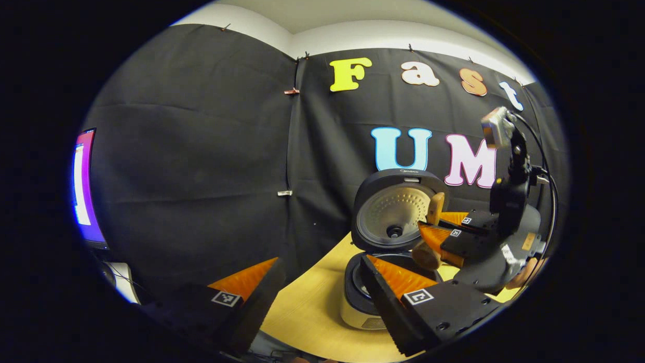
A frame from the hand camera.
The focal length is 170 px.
The picture puts pixel (236,156) at a depth of 674 mm.
The segment joining pixel (312,75) and pixel (268,86) has a length of 352 mm.
The distance from pixel (236,156) to pixel (224,224) is 353 mm.
